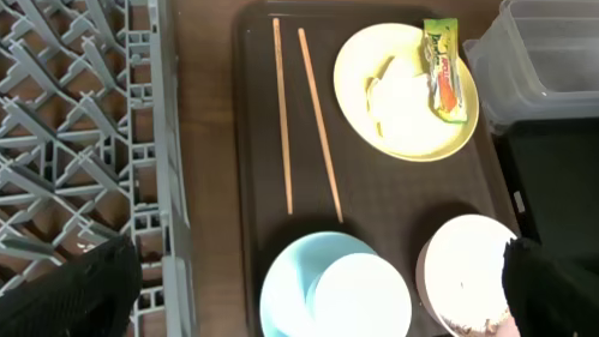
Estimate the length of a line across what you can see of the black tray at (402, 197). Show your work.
Real size ≈ 28.6 cm
Opposite edges: (239, 169), (483, 169)
Size in pixels = 483 - 239 = 244 px
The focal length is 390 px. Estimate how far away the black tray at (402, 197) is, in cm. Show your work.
Depth = focal length * real size / size in pixels = 390 * 28.6 / 244 = 45.7 cm
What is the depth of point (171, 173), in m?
0.30
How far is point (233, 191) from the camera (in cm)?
39.7
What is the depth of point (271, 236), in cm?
38.6
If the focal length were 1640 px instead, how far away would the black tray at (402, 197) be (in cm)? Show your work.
Depth = focal length * real size / size in pixels = 1640 * 28.6 / 244 = 192.2 cm
